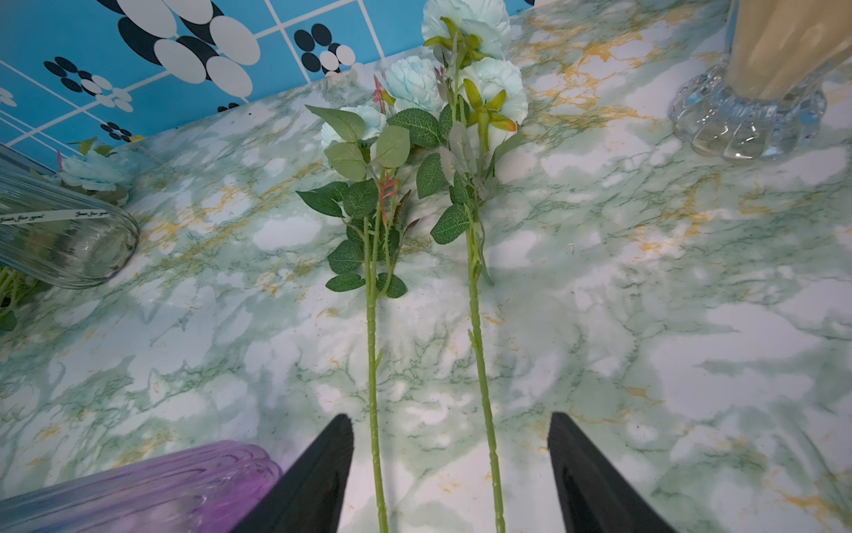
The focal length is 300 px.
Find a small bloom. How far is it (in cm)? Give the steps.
Location: (409, 76)
Opposite edges: (388, 93), (437, 83)
Apparent size = √((437 − 388)² + (93 − 83)²) = 50 px
Real size ≈ 4.6 cm
Depth = focal length × real size ÷ apparent size = 300 × 4.6 ÷ 50 = 27.6 cm
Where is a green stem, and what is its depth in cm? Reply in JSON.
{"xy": [475, 267], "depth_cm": 21.3}
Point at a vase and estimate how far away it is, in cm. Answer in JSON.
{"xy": [747, 112], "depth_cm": 22.0}
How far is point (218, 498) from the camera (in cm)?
17.7
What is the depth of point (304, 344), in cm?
25.4
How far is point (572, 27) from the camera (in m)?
0.342
